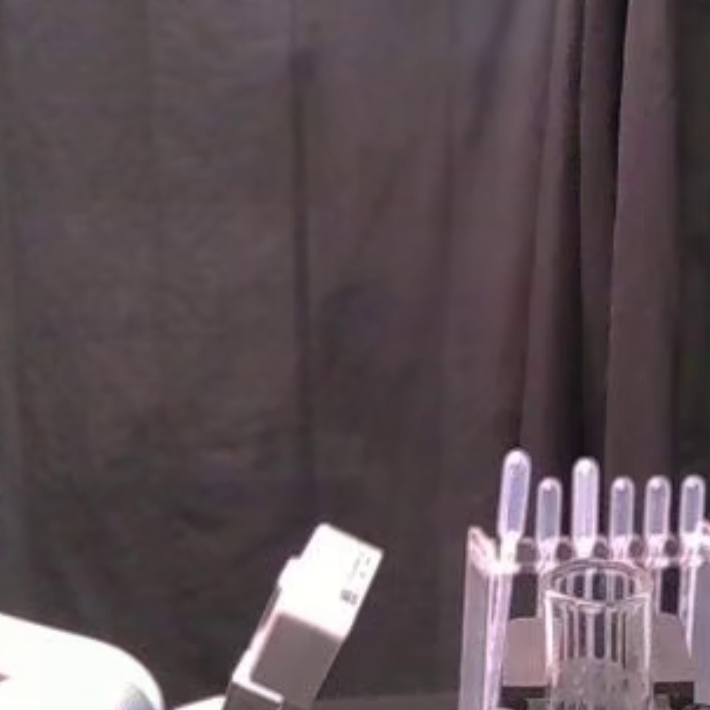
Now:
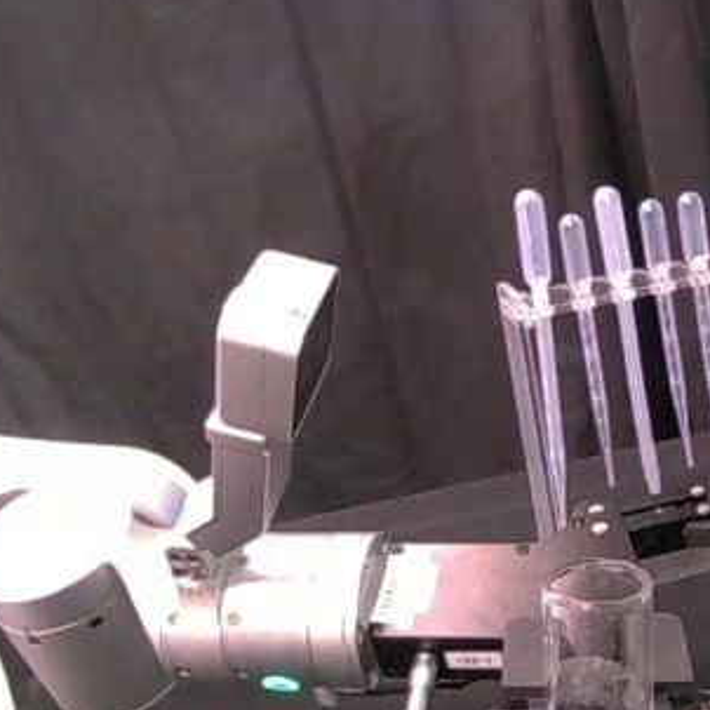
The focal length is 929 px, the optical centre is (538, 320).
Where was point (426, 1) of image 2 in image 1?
[427, 206]
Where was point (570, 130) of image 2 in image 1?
[538, 356]
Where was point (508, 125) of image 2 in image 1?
[479, 335]
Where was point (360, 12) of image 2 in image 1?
[364, 203]
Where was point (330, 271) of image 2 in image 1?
[374, 557]
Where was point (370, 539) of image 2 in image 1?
out of view
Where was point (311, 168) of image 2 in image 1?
[282, 333]
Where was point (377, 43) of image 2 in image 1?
[373, 234]
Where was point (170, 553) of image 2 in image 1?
out of view
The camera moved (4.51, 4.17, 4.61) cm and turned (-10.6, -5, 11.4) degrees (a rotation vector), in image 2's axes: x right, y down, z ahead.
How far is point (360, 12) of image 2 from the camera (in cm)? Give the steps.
Same point in image 1: (364, 203)
Lens distortion: small
Corrected for the turn = (364, 203) rotated by (10.6, 5, -11.4) degrees = (404, 56)
Parallax in x = 404 − 360 = 44 px
Pixels from centre = 404 − 538 = -134 px
Depth = (focal length × move right − pixels from centre × move ahead) / parallax = (929 × 4.51 − (-134) × 4.61) / 44 = (4189.79 − (-617.74)) / 44 = 4807.53 / 44 = 109.3 cm
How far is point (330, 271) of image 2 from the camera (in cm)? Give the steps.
Same point in image 1: (374, 557)
Lens distortion: small
Corrected for the turn = (374, 557) rotated by (10.6, 5, -11.4) degrees = (491, 398)
Parallax in x = 491 − 330 = 161 px
Pixels from centre = 491 − 538 = -47 px
Depth = (focal length × move right − pixels from centre × move ahead) / parallax = (929 × 4.51 − (-47) × 4.61) / 161 = (4189.79 − (-216.67)) / 161 = 4406.46 / 161 = 27.4 cm
